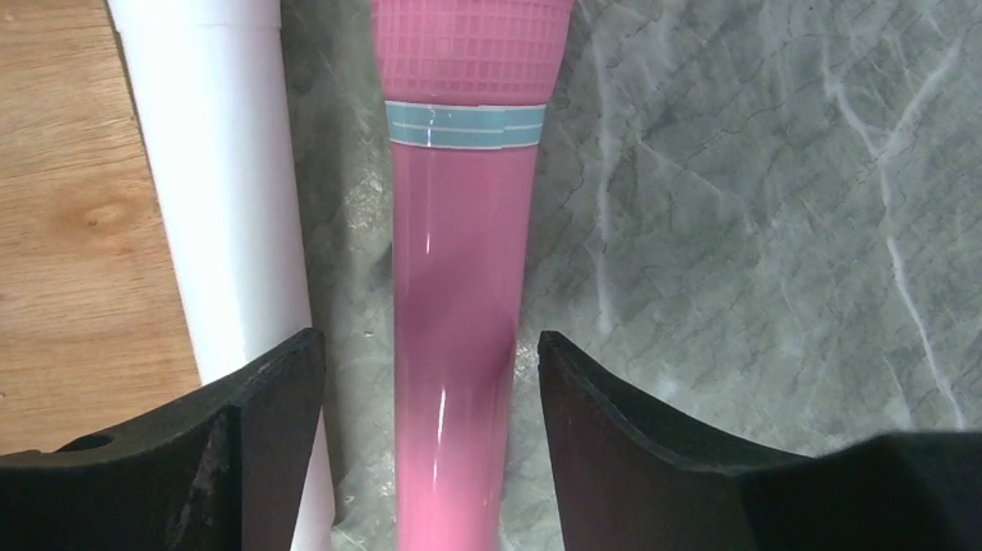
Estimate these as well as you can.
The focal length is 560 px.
Tell me: right or left, which direction moves the gripper toward the white tube near (x=194, y=12)? Format: JSON Answer: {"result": "left"}
Is the white tube near (x=194, y=12) positioned on the right or on the left of the pink microphone near (x=469, y=21), as seen in the image? Format: JSON Answer: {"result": "left"}
